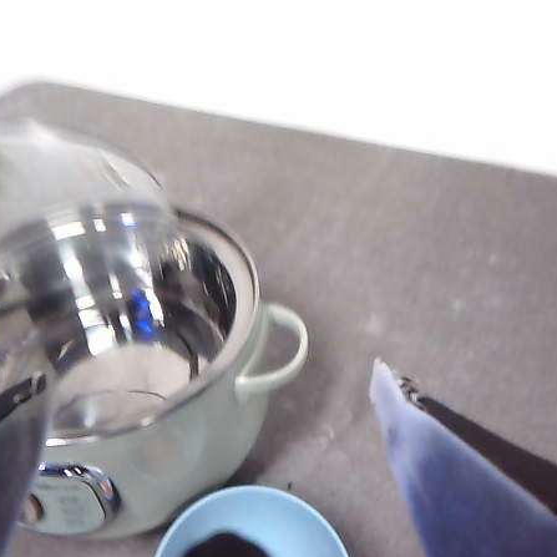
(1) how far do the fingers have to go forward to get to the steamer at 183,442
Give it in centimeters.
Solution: About 17.1 centimeters
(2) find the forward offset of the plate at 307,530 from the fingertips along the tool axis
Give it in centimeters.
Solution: About 16.5 centimeters
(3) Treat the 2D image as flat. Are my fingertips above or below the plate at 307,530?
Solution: Above
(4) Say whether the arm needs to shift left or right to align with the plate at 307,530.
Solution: Right
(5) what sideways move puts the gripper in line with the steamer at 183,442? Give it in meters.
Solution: Left: 0.020 meters
